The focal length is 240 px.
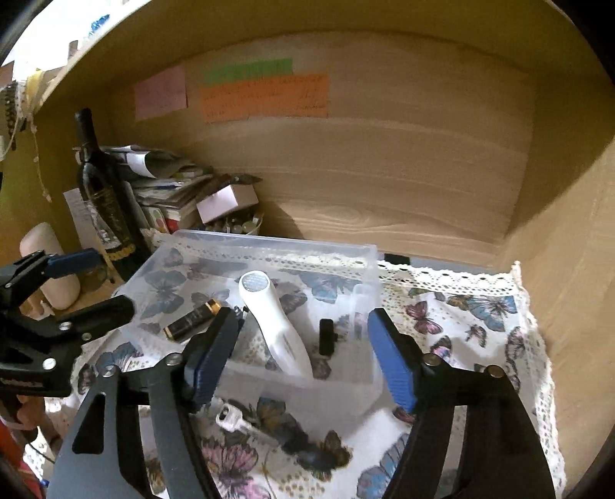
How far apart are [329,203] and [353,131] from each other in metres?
0.119

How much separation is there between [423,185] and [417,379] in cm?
31.0

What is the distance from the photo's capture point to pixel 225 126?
32.6 centimetres

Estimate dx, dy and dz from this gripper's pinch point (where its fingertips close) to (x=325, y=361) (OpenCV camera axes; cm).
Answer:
(2.3, 7.1, 9.1)

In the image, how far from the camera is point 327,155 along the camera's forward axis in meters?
0.320

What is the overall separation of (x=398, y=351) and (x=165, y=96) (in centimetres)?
48.4

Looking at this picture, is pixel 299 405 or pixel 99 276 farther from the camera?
pixel 99 276

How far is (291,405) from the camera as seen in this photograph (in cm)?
18.2

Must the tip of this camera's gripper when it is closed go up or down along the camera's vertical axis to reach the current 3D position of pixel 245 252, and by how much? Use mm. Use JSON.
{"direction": "up", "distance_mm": 39}

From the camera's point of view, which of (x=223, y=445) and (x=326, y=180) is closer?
(x=223, y=445)

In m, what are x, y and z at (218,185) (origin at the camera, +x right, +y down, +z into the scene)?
(-0.123, -0.101, 0.324)

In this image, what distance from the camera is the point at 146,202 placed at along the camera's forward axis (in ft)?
0.972

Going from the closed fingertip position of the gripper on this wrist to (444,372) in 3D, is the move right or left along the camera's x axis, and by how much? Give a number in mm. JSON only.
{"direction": "right", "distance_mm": 48}

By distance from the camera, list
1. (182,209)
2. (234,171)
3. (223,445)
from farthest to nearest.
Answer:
(234,171) → (182,209) → (223,445)

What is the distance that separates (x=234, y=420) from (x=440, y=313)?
26.0 cm

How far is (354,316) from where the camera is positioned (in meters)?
0.267

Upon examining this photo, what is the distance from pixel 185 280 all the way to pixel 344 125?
0.315 metres

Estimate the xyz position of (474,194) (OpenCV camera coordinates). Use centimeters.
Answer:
(26.0, -9.0, 28.0)

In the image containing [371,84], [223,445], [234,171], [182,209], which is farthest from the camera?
[234,171]

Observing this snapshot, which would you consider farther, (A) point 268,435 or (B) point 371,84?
(B) point 371,84

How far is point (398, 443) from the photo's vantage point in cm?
14.3

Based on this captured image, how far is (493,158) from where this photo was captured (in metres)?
0.236

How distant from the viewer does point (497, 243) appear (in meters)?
0.304

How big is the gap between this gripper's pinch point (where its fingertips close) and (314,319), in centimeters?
14.1

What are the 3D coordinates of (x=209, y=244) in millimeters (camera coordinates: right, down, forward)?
(-126, -14, 309)

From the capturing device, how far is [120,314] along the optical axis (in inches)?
4.17

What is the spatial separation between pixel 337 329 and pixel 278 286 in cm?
9.9
